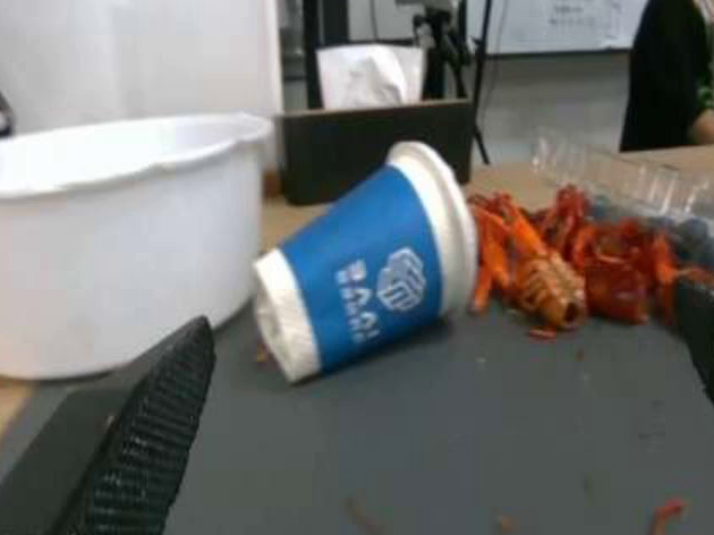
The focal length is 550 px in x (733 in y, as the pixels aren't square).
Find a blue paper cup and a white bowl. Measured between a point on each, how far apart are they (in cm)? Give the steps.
Blue paper cup: at (383, 265), depth ≈ 31.4 cm
White bowl: at (77, 243), depth ≈ 29.8 cm
Offset across the image ≈ 16.7 cm
Depth offset = 31.4 - 29.8 = 1.6 cm
Straight-line distance = sqrt(offset across the image^2 + depth offset^2) = sqrt(16.7^2 + 1.6^2) = 16.8 cm
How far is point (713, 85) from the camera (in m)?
1.87
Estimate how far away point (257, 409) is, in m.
0.30
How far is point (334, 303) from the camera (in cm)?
30.7
